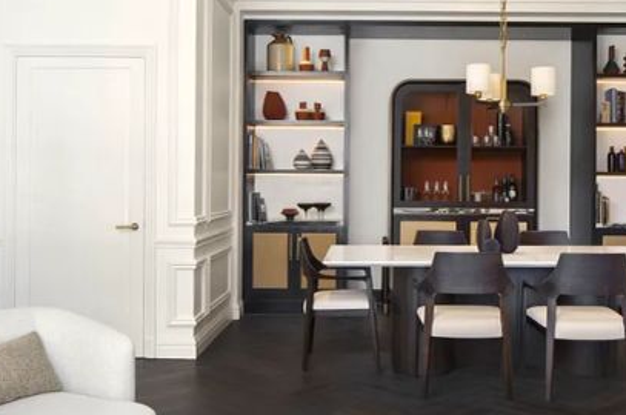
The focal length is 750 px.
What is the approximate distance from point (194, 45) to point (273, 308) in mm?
2745

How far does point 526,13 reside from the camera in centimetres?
667

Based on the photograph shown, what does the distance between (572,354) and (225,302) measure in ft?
10.2

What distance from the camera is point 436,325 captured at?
4118 mm

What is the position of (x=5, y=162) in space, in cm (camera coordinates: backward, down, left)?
(-549, -32, 216)

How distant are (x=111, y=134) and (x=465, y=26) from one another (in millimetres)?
3474

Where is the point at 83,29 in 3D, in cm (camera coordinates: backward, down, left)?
(-548, -125, 160)

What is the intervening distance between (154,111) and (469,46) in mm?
3538

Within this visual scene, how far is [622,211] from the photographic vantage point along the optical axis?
7247 millimetres

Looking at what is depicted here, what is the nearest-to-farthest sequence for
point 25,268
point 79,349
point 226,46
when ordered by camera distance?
1. point 79,349
2. point 25,268
3. point 226,46

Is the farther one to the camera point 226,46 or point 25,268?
point 226,46

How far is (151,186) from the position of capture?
5472 millimetres

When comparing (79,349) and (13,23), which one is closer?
(79,349)

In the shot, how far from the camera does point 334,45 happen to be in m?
7.51

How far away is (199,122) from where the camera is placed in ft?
18.3

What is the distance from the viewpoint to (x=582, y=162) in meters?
7.09

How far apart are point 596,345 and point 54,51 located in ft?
13.7

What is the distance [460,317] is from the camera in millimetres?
4135

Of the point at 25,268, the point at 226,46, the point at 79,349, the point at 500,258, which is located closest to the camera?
the point at 79,349

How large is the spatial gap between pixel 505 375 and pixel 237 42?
13.4ft

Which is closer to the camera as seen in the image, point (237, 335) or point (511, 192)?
point (237, 335)

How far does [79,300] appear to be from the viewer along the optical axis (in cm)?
547

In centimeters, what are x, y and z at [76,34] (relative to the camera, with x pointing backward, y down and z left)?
(-548, -121, 166)
